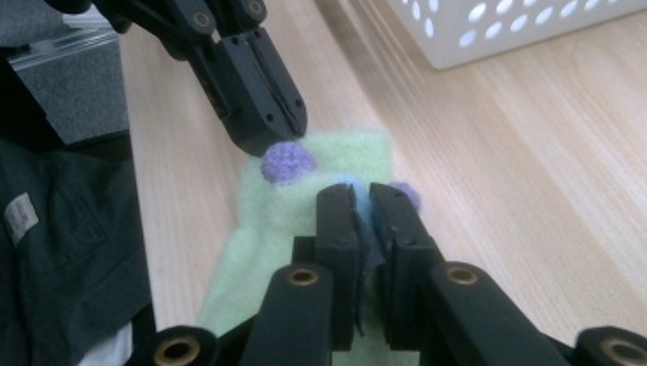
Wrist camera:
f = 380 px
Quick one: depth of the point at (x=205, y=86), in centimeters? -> I'd estimate 13.8 centimeters.
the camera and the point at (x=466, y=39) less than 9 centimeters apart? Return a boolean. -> false
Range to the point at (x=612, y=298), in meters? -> Around 0.152 meters.
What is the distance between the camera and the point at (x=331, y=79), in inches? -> Estimated at 8.5 inches.
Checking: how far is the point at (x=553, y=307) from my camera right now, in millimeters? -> Estimated at 152 millimeters.
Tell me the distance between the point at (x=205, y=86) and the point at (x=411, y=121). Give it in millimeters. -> Just about 108 millimeters.
